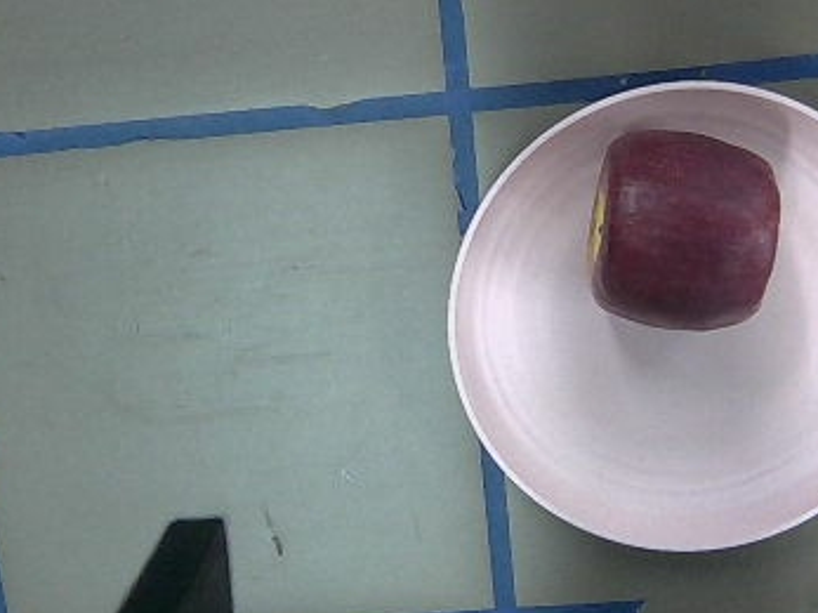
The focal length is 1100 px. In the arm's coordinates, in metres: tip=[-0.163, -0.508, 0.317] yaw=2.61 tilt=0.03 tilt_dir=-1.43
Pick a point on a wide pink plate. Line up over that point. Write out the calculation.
Wide pink plate: pixel (651, 434)
Spot straight below the gripper: (537, 235)
Error right in the image ≈ 0.049 m
Error up in the image ≈ -0.089 m
Image right, in the arm's axes = (cos(yaw), sin(yaw)) = (cos(2.61), sin(2.61)) = (-0.862, 0.507)
Image up, in the arm's axes = (-sin(yaw), cos(yaw)) = (-0.507, -0.862)
Move = error right * image right + error up * image up = 0.049 * (-0.862, 0.507) + (-0.089) * (-0.507, -0.862) = (0.003, 0.102) m
New position = tip + move = (-0.163, -0.508) + (0.003, 0.102) = (-0.160, -0.406) m
Distance to move = sqrt(0.003^2 + 0.102^2) = 0.102 m
Lined up before the move (within 0.02 m)? 0.102 >= 0.02, so no
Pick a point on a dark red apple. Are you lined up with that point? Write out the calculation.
Dark red apple: pixel (687, 203)
Spot straight below the gripper: (537, 235)
Error right in the image ≈ 0.052 m
Error up in the image ≈ 0.020 m
Image right, in the arm's axes = (cos(yaw), sin(yaw)) = (cos(2.61), sin(2.61)) = (-0.862, 0.507)
Image up, in the arm's axes = (-sin(yaw), cos(yaw)) = (-0.507, -0.862)
Move = error right * image right + error up * image up = 0.052 * (-0.862, 0.507) + 0.020 * (-0.507, -0.862) = (-0.055, 0.009) m
New position = tip + move = (-0.163, -0.508) + (-0.055, 0.009) = (-0.218, -0.499) m
Distance to move = sqrt((-0.055)^2 + 0.009^2) = 0.056 m
Lined up (within 0.02 m)? 0.056 >= 0.02, so no
